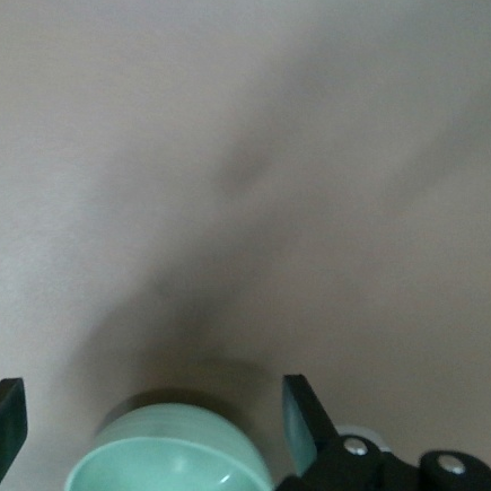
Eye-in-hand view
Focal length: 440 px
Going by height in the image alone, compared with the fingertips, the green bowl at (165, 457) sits lower.
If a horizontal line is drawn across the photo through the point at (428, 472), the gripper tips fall above it.
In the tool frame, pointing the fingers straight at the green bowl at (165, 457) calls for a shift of 1mm to the left and 116mm down.
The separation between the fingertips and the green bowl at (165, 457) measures 166mm.
